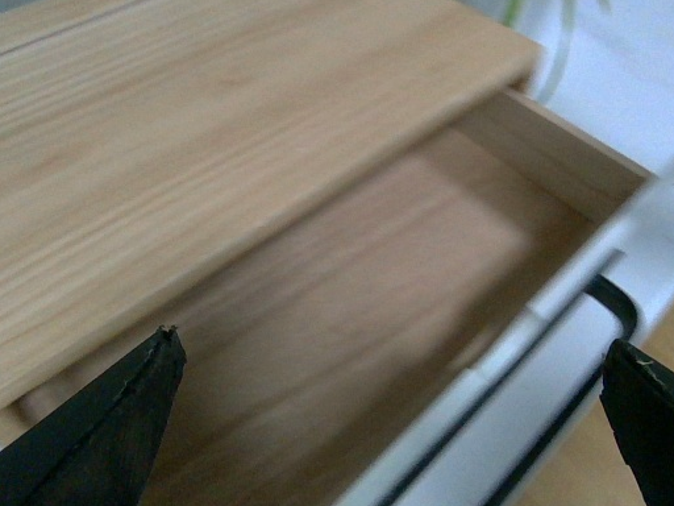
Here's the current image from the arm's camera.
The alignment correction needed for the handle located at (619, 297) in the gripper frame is 144mm right and 105mm down.
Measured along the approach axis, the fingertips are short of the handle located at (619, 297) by 145mm.
